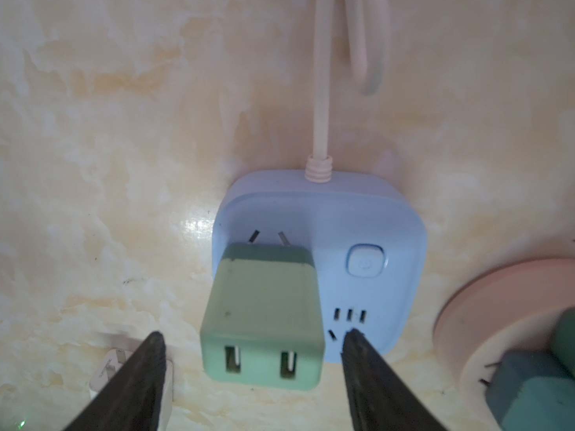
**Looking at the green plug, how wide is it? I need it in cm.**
3.9

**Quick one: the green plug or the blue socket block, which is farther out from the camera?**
blue socket block

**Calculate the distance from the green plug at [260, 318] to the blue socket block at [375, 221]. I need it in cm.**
6.2

